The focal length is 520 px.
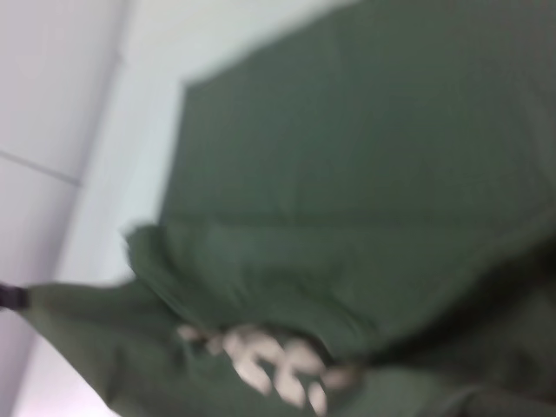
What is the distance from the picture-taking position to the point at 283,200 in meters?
0.465

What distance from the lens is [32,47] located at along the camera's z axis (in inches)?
33.79

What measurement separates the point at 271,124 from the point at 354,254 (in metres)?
0.189

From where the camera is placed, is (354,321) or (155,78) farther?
(155,78)

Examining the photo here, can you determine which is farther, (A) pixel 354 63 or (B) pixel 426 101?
(A) pixel 354 63

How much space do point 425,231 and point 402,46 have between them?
0.155 meters

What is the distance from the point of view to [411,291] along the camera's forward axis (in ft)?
1.091

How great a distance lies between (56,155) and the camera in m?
0.898

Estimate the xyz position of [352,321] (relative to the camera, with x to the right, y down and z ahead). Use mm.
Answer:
(46, 75, 353)

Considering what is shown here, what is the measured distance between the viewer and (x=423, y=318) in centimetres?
31.1

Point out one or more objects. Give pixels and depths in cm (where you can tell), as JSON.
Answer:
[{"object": "letters", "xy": [260, 360]}, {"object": "shirt", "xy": [366, 156], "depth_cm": 40.3}]

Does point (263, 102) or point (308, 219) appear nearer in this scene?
point (308, 219)

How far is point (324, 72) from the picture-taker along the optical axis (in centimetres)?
47.4

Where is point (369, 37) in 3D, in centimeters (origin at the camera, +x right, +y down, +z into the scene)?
(7.2, -14.4, 44.1)

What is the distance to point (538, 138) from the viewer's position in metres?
0.300

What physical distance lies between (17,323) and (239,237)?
1.723ft

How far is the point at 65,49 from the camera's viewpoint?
35.20 inches

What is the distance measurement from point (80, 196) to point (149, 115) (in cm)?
25.6
